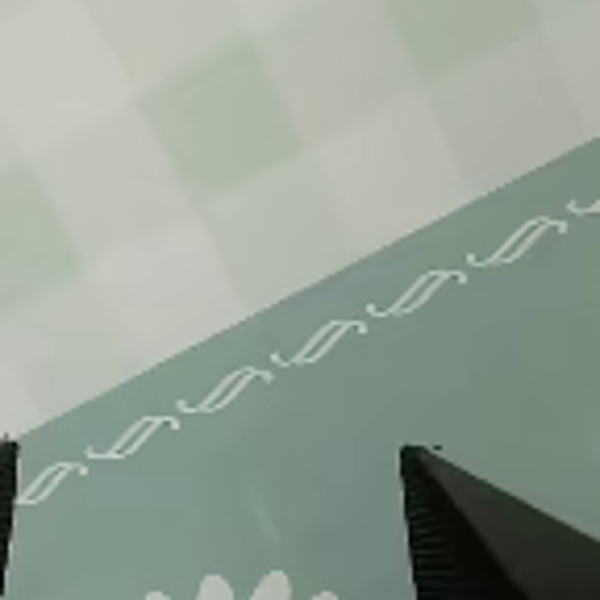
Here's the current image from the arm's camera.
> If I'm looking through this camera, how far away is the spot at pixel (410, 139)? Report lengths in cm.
about 31.3 cm
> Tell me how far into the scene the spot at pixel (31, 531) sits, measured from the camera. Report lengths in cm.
about 33.2 cm
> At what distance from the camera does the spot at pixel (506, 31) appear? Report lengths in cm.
about 30.8 cm
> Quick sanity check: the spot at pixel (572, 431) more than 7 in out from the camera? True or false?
true
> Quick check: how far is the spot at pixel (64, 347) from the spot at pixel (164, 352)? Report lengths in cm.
about 3.2 cm
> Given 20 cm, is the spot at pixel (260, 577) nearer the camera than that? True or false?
false
